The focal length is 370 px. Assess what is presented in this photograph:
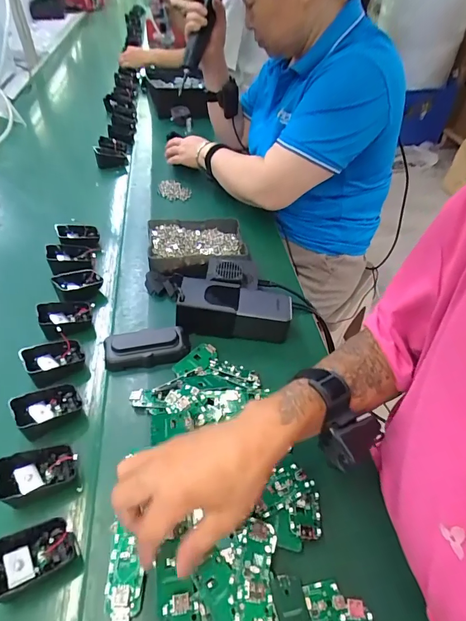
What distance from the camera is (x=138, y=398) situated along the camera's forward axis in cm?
44.0

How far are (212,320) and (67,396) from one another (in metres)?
0.201

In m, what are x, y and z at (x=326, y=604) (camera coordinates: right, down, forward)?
(0.080, 0.250, 0.316)

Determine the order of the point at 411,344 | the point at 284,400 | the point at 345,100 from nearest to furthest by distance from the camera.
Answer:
the point at 284,400 < the point at 411,344 < the point at 345,100

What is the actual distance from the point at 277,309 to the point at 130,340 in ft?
0.656

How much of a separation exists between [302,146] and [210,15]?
0.305m

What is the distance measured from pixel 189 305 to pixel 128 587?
299 millimetres

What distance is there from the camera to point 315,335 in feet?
1.775

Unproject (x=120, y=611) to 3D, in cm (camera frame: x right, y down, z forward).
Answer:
(-9.1, 24.3, 30.0)

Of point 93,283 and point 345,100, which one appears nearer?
point 93,283

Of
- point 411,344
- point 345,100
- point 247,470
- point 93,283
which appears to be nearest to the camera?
point 247,470

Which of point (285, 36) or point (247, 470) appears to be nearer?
point (247, 470)

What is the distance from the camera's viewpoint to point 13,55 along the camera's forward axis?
1.431 meters

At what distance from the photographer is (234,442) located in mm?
292

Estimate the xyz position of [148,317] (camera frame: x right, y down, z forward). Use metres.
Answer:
(-0.125, 0.010, 0.552)

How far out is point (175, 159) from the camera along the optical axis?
0.868 metres

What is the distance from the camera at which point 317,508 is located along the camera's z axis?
0.366 meters

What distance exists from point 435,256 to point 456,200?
49mm

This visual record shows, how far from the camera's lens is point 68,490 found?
377 mm

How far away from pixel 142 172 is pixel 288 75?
0.386 meters

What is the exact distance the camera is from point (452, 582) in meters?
0.270

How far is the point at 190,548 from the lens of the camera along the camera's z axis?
0.948 ft

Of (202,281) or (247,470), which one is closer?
(247,470)
